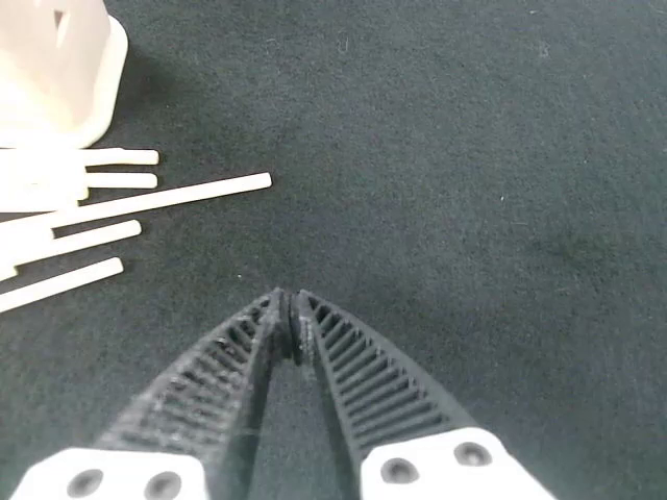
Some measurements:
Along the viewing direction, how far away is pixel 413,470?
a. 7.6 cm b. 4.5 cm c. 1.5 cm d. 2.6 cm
a
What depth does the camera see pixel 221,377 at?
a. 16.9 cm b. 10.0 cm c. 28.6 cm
b
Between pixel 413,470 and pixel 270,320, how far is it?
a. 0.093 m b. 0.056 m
b
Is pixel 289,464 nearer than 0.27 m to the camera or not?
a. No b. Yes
b
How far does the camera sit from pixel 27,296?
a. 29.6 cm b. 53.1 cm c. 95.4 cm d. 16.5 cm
d
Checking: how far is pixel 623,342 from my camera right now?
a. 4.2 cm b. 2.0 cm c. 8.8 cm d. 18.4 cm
d
